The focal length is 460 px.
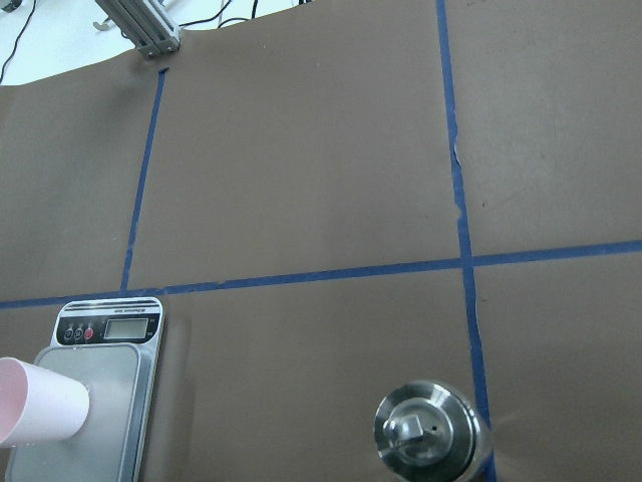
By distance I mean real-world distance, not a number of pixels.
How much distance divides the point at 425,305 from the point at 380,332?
0.161 feet

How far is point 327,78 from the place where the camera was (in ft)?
1.897

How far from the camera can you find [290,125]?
0.568 meters

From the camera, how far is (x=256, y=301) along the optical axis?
48.8cm

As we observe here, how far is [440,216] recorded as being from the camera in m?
0.460

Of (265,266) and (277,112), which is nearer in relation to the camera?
(265,266)

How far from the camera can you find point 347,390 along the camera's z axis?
424 mm

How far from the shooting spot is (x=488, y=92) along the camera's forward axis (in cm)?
49.8

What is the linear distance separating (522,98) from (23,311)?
2.107 ft

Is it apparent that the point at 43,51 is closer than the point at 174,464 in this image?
No

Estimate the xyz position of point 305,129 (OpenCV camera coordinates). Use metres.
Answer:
(-0.020, -0.133, 0.558)

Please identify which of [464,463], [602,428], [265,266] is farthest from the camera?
[265,266]

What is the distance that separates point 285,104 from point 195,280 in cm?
24.4

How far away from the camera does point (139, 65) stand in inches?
27.72

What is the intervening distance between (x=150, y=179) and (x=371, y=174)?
297mm

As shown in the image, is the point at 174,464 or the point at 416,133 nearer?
the point at 174,464

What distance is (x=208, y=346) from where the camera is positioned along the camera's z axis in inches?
19.09

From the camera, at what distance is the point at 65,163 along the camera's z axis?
676 millimetres

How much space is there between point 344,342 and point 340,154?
0.701 feet

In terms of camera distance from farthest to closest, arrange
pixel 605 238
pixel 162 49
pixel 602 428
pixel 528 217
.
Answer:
pixel 162 49 > pixel 528 217 > pixel 605 238 > pixel 602 428

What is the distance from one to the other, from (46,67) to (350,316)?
0.913m

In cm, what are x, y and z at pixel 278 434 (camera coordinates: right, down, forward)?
(-4.0, 18.0, 42.8)

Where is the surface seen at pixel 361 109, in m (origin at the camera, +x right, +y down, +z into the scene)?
(0.046, -0.151, 0.542)
